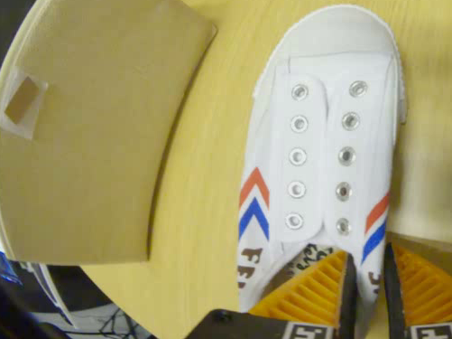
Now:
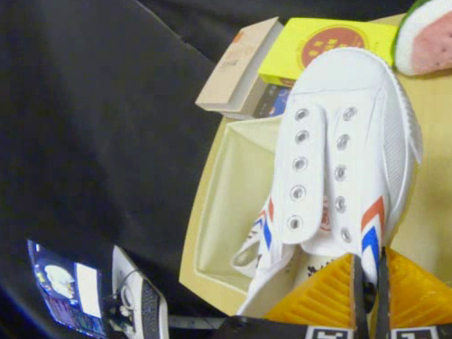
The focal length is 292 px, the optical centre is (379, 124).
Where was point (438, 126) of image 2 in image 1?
out of view
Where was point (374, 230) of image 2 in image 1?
moved
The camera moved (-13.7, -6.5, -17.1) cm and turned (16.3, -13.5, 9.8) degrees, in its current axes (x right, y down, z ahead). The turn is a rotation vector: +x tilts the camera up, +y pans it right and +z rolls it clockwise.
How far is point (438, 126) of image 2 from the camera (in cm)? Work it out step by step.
In image 1: out of view, so can't triangulate
Depth by eye ≈ 44.5 cm
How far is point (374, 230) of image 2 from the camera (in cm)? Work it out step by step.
In image 1: it moved, so can't triangulate
Depth by eye ≈ 12.1 cm
